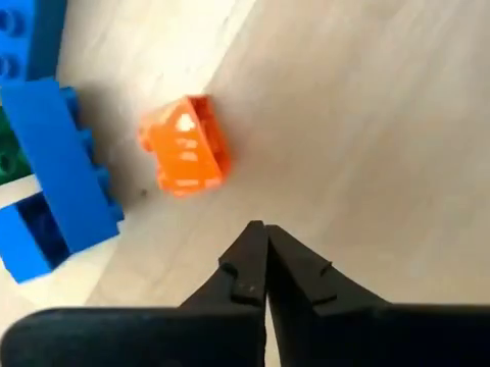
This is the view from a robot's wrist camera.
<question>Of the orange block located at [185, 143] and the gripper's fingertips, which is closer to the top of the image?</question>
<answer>the orange block located at [185, 143]</answer>
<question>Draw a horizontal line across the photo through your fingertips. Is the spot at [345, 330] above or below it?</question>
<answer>below</answer>
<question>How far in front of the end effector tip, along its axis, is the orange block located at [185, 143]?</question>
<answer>2.4 cm</answer>
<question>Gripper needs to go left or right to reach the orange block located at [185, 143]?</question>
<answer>left</answer>
